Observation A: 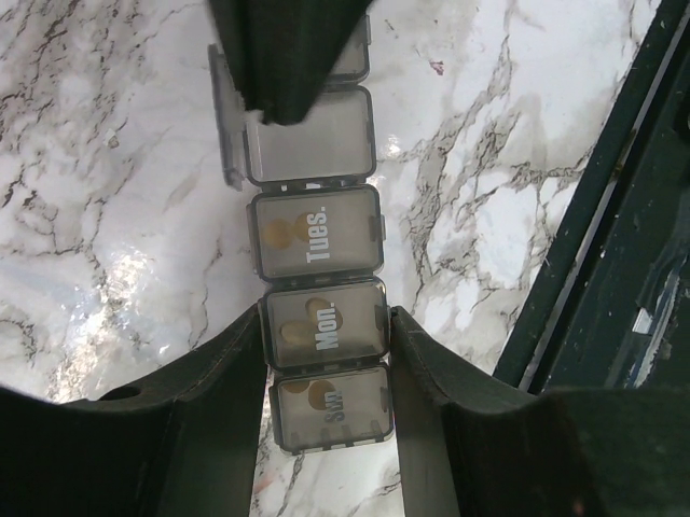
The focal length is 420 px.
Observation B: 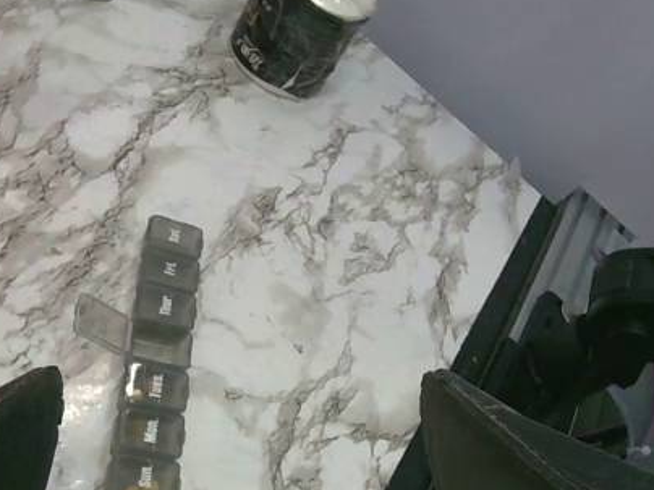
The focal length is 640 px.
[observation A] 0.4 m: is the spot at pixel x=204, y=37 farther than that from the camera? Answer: No.
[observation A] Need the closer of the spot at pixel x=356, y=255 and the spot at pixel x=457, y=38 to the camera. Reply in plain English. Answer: I'd say the spot at pixel x=356, y=255.
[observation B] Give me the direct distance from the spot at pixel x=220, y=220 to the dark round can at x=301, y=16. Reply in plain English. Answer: Around 0.195 m, point to point.
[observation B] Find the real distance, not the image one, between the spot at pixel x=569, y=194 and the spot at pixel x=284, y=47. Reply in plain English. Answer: Approximately 0.416 m.
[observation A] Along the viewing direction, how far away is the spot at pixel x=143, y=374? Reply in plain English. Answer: 0.175 m or so.
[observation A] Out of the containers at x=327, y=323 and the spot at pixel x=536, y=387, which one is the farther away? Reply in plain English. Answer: The spot at pixel x=536, y=387 is further.
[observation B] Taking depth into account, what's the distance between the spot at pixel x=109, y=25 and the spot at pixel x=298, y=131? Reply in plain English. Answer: Around 0.192 m.
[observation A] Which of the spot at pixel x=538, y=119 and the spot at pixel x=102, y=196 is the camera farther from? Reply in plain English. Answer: The farther one is the spot at pixel x=538, y=119.
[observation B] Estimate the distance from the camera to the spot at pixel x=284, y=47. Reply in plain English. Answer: The spot at pixel x=284, y=47 sits about 0.581 m away.
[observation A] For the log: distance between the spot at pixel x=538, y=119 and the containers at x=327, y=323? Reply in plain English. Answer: Looks like 0.183 m.
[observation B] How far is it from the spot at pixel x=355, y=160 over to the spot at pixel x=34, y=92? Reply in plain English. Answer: Approximately 0.293 m.
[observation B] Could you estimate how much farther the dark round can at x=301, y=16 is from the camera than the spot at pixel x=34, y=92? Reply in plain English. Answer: The gap is 0.085 m.
